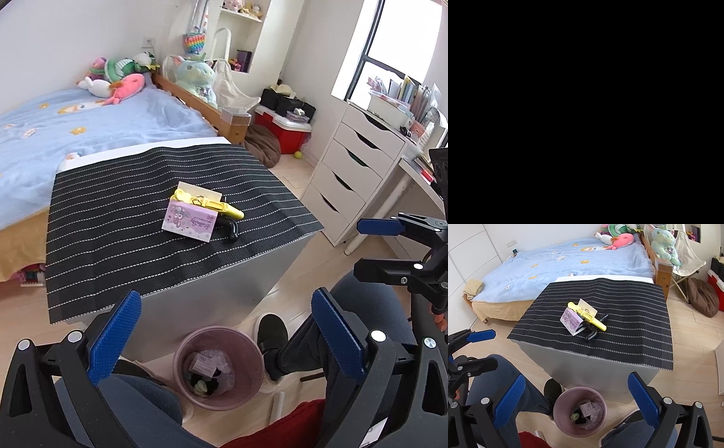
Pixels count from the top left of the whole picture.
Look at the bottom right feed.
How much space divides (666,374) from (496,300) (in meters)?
1.312

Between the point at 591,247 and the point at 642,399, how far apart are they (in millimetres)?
1333

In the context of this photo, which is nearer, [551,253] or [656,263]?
[656,263]

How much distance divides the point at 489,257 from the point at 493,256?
85mm

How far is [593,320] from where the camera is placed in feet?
0.875

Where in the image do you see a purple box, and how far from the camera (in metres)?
[571,321], 0.285 metres

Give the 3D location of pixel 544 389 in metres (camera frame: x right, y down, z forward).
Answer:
(-0.235, 0.314, 0.672)

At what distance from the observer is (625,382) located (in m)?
0.314

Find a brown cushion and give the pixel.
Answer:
(702, 297)

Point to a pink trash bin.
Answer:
[601,401]

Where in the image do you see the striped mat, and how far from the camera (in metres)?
[637,333], 0.256 metres

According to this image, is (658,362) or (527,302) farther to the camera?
(527,302)

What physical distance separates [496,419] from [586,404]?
0.596 m

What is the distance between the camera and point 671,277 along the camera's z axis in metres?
0.362

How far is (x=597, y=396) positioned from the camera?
475mm

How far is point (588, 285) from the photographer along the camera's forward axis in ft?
1.367

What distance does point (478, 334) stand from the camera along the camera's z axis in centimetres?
17.2

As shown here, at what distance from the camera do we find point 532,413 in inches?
24.35

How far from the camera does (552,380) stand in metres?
0.700

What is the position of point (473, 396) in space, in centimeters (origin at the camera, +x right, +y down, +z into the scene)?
(-27.0, 14.7, 19.3)

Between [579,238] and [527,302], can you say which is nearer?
[527,302]

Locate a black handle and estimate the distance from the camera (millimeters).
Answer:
[591, 334], 268 millimeters

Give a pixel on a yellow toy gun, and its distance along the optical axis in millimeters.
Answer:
(591, 318), 269 millimeters
